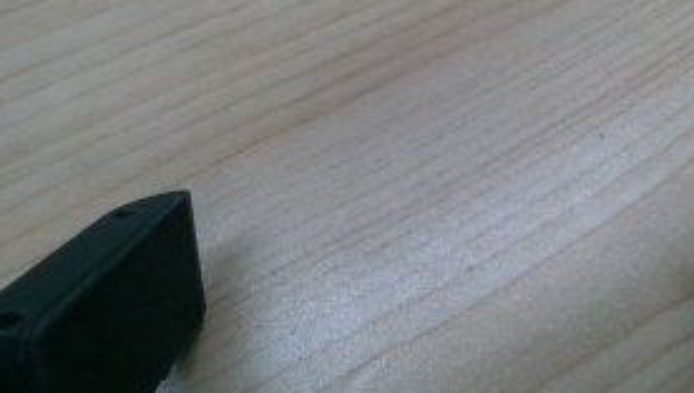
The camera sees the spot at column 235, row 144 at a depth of 15.6 cm.
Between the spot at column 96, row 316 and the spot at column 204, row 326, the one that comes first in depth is the spot at column 96, row 316.
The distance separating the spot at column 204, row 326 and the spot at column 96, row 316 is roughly 6.5 cm.
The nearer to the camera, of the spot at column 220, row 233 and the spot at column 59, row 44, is the spot at column 220, row 233.
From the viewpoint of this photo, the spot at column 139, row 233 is 8.1 cm away.
